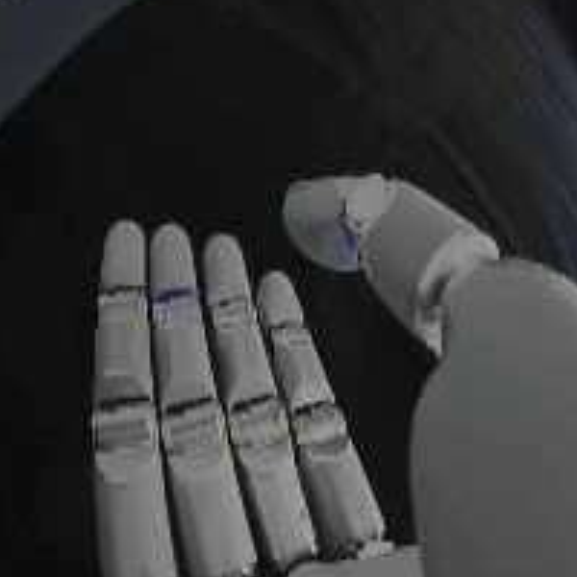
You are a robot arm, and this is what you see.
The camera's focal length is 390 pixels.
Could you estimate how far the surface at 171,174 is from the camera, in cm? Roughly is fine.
About 61 cm

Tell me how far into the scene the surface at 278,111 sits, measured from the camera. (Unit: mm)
About 738 mm

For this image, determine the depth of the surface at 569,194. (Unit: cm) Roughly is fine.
About 131 cm

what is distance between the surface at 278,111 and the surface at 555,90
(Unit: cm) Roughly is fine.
About 165 cm

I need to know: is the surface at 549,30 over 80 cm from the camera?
Yes

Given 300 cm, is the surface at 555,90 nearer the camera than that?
Yes

